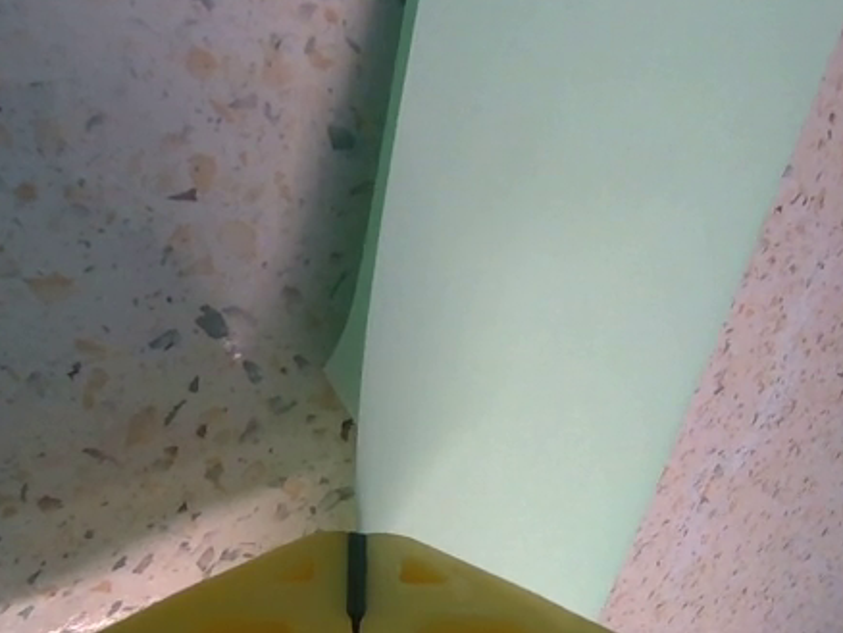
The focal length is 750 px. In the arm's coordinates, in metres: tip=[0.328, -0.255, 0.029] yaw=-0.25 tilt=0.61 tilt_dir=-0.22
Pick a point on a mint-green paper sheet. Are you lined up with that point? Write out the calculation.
Mint-green paper sheet: at (620, 37)
Going straight down, the gripper lands at: (287, 494)
Gap right in the picture ≈ 0.058 m
Gap up in the picture ≈ 0.057 m
Picture right, in the arm's axes = (cos(yaw), sin(yaw)) = (cos(-0.25), sin(-0.25)) = (0.969, -0.247)
Picture up, in the arm's axes = (-sin(yaw), cos(yaw)) = (0.247, 0.969)
Move = gap right × picture right + gap up × picture up = 0.058 × (0.969, -0.247) + 0.057 × (0.247, 0.969) = (0.070, 0.041) m
New position = tip + move = (0.328, -0.255) + (0.070, 0.041) = (0.398, -0.214) m
Distance to move = √(0.070² + 0.041²) = 0.081 m
Lined up (within 0.02 m)? 0.081 ≥ 0.02, so no
